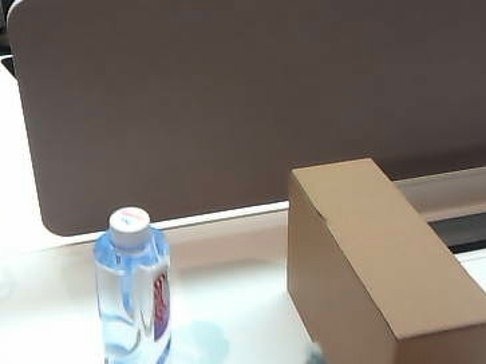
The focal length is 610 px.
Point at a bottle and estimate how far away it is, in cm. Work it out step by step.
Pixel: (133, 254)
Edges: (102, 323), (169, 321)
Apparent size = sqrt((169 - 102)**2 + (323 - 321)**2) = 67 px
True size ~ 5.6 cm
Distance = focal length * true size / apparent size = 610 * 5.6 / 67 = 51.0 cm
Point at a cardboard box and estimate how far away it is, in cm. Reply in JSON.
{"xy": [400, 321], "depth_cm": 45.7}
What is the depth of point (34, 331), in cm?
68.6
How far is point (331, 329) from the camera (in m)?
0.588
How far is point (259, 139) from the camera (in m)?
0.788
